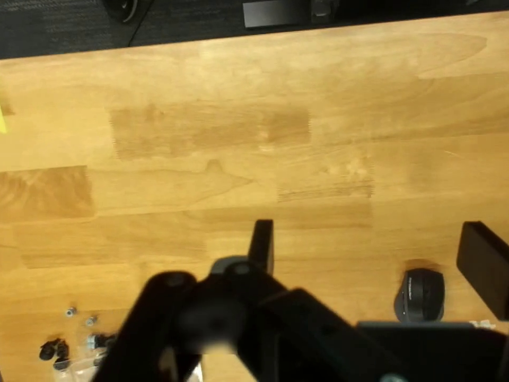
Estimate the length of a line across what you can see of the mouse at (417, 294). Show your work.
Physical span ≈ 6.8 cm
Edge pixels: (396, 294), (444, 294)
Apparent span = 444 - 396 = 48 px
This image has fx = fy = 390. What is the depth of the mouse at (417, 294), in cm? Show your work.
Distance = focal length * physical span / apparent span = 390 * 6.8 / 48 = 55.2 cm
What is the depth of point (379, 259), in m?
0.571
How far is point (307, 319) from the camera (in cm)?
8.8
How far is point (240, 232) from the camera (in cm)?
57.0
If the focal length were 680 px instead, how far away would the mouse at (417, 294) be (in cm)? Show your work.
Distance = focal length * physical span / apparent span = 680 * 6.8 / 48 = 96.3 cm
